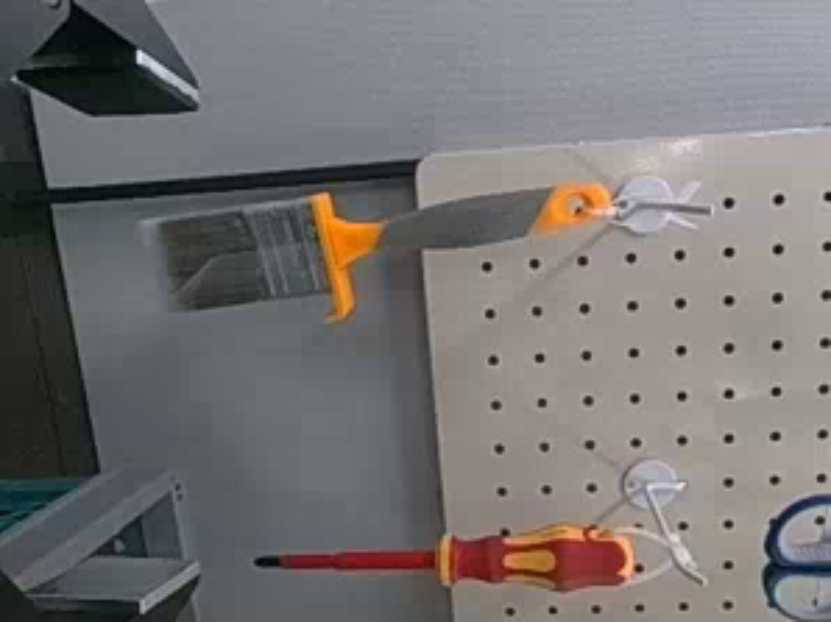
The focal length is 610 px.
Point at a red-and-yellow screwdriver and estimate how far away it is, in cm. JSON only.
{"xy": [561, 559], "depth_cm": 29.9}
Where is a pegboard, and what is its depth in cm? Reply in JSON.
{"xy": [821, 344], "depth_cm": 36.4}
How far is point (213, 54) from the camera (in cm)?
37.9
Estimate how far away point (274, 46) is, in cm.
37.6
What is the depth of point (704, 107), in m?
0.370
